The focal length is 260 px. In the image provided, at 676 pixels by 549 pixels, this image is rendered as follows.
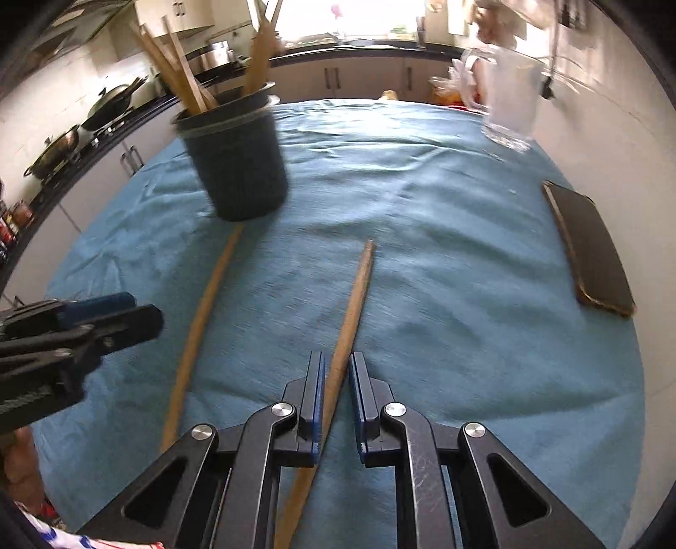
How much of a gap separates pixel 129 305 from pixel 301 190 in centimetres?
17.2

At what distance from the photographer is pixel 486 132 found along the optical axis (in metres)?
0.28

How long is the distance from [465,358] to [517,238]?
0.12 metres

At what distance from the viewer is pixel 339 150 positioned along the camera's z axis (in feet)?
0.85

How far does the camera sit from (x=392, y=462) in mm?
68

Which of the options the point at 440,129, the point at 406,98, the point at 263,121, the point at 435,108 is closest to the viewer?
the point at 263,121

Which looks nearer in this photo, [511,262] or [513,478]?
[513,478]

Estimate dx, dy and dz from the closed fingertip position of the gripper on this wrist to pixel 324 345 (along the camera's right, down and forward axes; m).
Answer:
(-0.006, -0.008, 0.009)

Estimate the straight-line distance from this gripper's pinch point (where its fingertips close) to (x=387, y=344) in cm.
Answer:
2.9

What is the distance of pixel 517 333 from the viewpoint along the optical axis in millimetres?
126

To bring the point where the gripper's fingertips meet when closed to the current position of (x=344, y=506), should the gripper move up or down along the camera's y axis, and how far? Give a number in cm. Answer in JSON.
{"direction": "down", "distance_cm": 6.1}

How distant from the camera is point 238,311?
0.15 metres

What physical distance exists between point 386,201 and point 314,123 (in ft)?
0.74

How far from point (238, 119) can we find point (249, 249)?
9.6 cm

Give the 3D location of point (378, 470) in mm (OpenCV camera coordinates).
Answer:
(21, 82, 98)

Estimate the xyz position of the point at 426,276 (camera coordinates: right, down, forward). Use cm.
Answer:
(5.8, -1.0, 15.5)

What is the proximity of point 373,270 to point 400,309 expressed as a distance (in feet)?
0.10

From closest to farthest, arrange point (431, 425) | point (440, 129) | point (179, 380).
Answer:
point (431, 425), point (179, 380), point (440, 129)

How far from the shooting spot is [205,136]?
0.14 meters

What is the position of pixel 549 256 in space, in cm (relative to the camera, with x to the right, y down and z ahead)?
(17.4, -2.9, 15.3)

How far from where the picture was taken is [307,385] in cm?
9.4

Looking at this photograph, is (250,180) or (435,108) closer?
(250,180)

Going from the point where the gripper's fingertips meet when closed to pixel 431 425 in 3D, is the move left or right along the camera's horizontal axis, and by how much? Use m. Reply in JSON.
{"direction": "right", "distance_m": 0.031}

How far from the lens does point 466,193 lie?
0.20 m

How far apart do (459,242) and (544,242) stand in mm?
88

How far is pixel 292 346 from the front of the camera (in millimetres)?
139

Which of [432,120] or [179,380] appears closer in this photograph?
[179,380]
